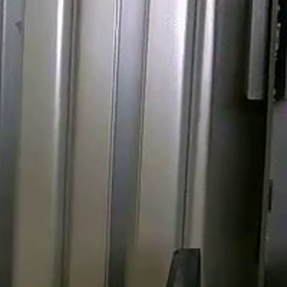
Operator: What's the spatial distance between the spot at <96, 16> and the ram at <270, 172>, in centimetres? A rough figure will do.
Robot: About 7 cm.
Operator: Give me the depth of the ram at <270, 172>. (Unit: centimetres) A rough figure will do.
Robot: 18 cm, roughly.
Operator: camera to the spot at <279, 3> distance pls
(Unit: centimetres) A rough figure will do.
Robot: The camera is 15 cm from the spot at <279, 3>.
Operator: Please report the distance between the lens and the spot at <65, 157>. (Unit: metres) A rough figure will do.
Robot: About 0.19 m from the camera.
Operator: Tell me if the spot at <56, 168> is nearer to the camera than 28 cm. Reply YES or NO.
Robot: YES
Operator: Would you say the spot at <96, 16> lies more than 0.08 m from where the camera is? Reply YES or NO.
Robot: YES
